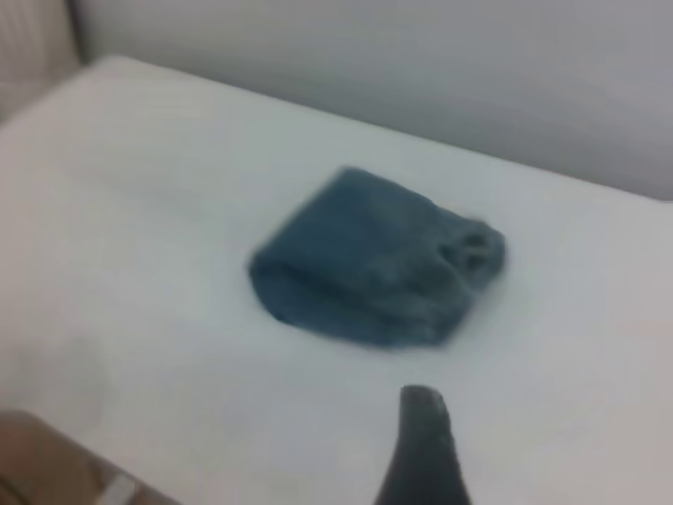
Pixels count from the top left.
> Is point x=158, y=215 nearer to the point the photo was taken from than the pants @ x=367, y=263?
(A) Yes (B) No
B
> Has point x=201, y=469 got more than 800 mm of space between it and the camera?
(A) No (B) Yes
A
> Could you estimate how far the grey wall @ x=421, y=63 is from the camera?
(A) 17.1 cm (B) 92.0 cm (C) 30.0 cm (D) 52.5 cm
B
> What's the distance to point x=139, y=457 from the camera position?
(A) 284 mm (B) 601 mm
B
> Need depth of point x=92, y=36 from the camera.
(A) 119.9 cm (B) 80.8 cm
A
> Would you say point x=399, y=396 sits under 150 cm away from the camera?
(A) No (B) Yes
B
